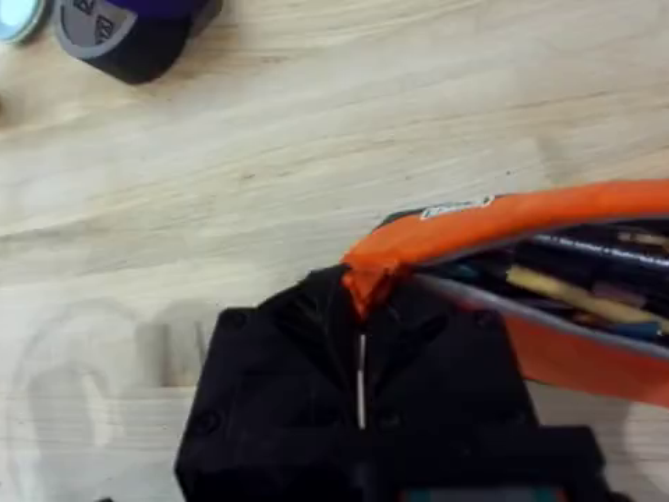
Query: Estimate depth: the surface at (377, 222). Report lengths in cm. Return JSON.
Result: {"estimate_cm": 32.6}
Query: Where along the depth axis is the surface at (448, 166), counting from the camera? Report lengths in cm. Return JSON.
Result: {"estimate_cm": 31.1}
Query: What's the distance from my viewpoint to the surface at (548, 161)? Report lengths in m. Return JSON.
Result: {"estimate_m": 0.286}
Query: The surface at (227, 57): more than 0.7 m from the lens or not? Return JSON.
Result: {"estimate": false}
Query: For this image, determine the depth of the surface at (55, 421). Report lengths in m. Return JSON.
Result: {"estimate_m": 0.422}
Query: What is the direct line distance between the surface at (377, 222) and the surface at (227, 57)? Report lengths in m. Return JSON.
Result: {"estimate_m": 0.181}
